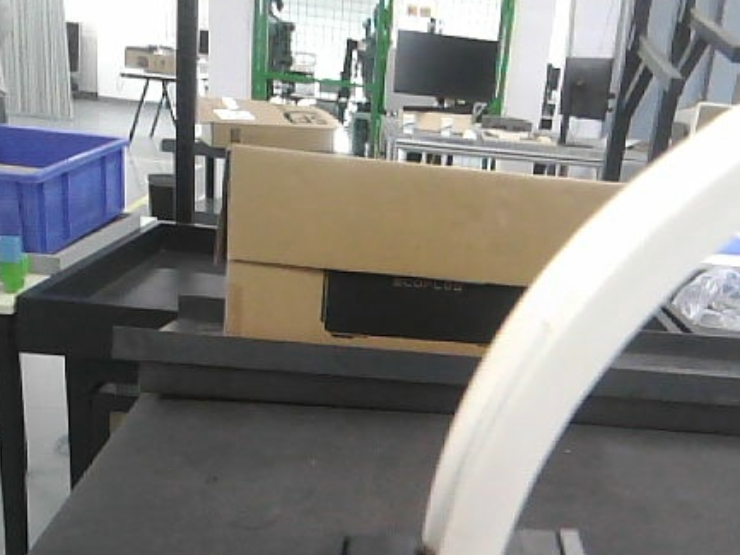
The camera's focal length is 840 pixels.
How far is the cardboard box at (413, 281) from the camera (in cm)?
96.3
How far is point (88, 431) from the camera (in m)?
1.44
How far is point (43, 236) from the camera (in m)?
1.44
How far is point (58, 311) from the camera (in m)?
1.29
